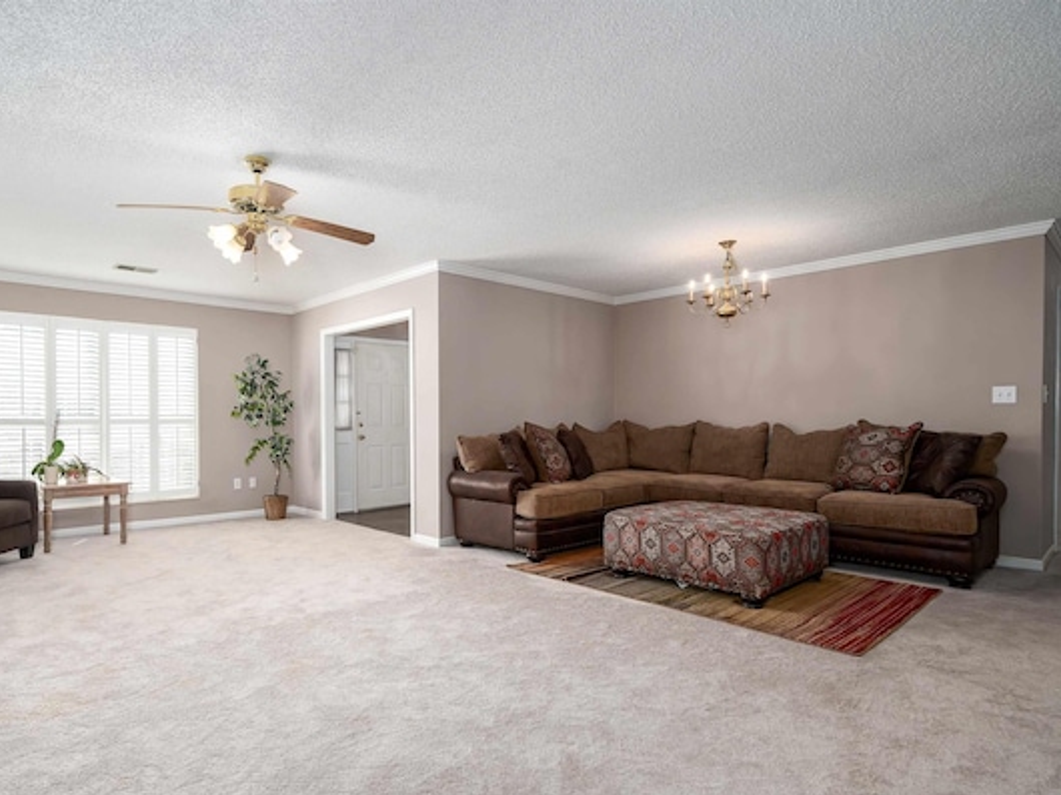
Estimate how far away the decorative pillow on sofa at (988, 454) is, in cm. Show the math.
Edge pixels: (995, 431), (981, 476)
Real size ~ 34.3 cm
Apparent size = sqrt((995 - 981)**2 + (476 - 431)**2) = 47 px
Focal length ~ 650 px
Depth = focal length * real size / apparent size = 650 * 34.3 / 47 = 474.4 cm
